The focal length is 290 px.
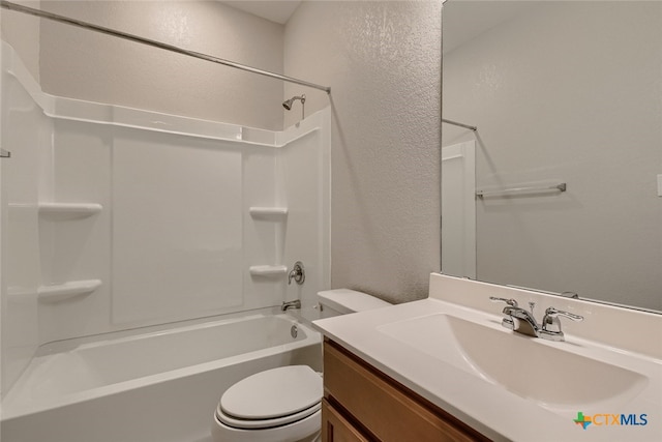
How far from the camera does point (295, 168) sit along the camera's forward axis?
7.16 feet

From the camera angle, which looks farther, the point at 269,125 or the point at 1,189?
the point at 269,125

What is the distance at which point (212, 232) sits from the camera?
6.98 feet

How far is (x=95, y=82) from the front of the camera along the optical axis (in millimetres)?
1865

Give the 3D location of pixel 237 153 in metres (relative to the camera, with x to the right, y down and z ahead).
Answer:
(-0.72, -0.51, 2.22)

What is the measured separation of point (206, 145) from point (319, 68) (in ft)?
3.16

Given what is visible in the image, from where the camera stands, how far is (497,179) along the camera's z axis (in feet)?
3.28

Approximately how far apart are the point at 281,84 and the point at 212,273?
168 centimetres

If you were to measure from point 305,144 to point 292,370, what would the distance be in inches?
56.2

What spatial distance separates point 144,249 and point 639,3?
7.89 feet

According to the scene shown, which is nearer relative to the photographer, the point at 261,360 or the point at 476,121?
the point at 476,121

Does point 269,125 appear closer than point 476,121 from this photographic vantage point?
No

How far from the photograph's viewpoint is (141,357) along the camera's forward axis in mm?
1777

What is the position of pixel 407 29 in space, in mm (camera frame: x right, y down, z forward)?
(338, -850, 1293)

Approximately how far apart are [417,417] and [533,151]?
0.82 m

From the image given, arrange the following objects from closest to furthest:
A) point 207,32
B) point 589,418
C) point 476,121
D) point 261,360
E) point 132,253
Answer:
point 589,418 < point 476,121 < point 261,360 < point 132,253 < point 207,32

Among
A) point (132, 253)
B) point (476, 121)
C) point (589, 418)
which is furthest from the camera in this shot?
point (132, 253)

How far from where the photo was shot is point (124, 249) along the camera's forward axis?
1842mm

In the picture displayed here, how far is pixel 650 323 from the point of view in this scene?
2.12ft

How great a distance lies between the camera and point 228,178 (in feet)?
7.17

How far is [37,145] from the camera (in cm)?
153

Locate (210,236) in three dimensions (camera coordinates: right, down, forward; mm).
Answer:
(-877, 113, 2119)

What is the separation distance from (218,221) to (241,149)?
575 mm
